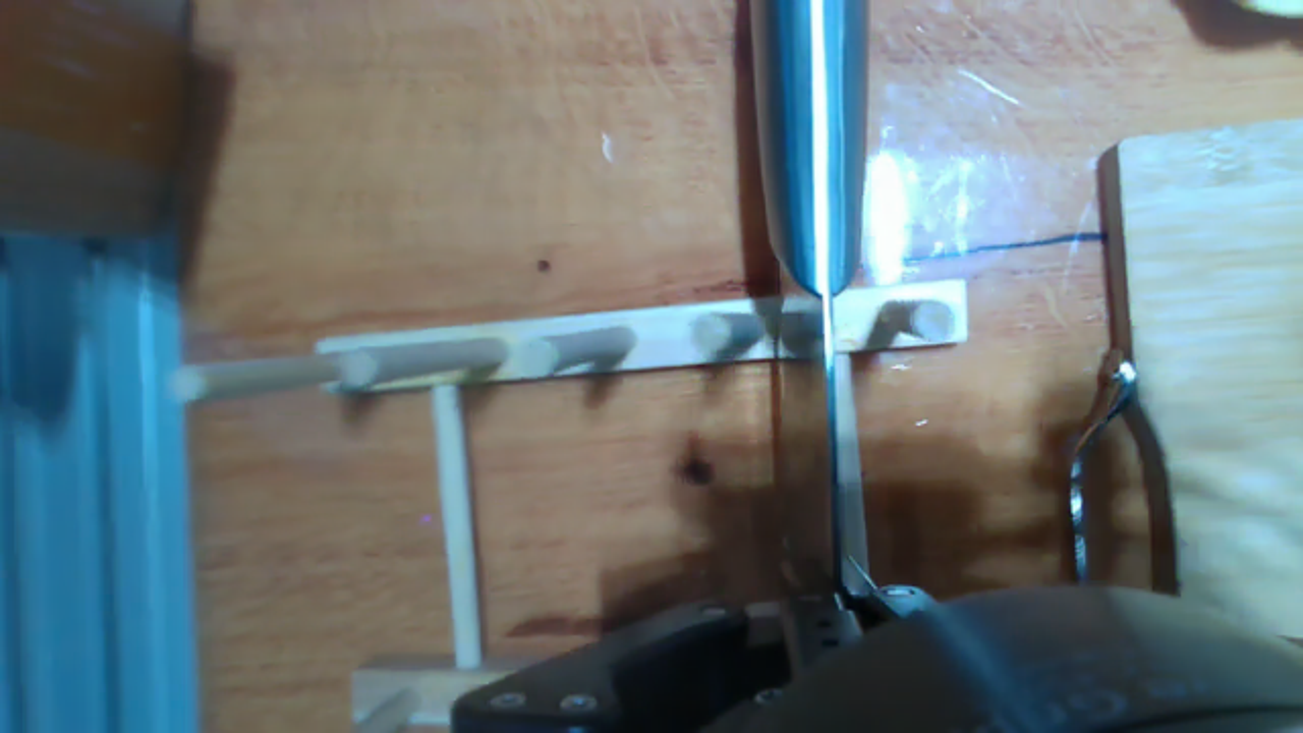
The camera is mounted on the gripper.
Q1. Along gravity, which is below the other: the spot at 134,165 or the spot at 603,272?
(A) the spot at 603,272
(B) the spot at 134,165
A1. A

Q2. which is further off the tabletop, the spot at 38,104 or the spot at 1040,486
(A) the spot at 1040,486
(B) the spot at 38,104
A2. B

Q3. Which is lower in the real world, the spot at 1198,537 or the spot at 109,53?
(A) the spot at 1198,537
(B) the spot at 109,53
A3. A

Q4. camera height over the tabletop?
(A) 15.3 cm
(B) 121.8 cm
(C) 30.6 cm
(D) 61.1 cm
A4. C

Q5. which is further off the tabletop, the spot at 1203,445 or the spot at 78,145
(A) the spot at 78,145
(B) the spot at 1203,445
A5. A

